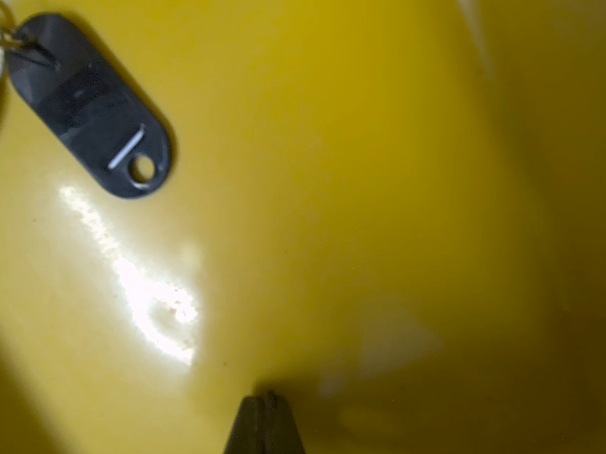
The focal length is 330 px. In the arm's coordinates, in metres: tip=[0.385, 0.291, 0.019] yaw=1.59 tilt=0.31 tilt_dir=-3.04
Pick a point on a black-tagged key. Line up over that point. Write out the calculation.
Black-tagged key: pixel (67, 82)
Where the gripper would land: (263, 402)
Error right in the picture: about -0.050 m
Error up in the picture: about 0.084 m
Picture right, in the arm's axes = (cos(yaw), sin(yaw)) = (cos(1.59), sin(1.59)) = (-0.019, 1.000)
Picture up, in the arm's axes = (-sin(yaw), cos(yaw)) = (-1.000, -0.019)
Move = error right * picture right + error up * picture up = -0.050 * (-0.019, 1.000) + 0.084 * (-1.000, -0.019) = (-0.083, -0.052) m
Goal = tip + move = (0.385, 0.291) + (-0.083, -0.052) = (0.302, 0.239) m
Distance to move = sqrt((-0.083)^2 + (-0.052)^2) = 0.098 m
Already lined up (within 0.02 m)? 0.098 >= 0.02, so no
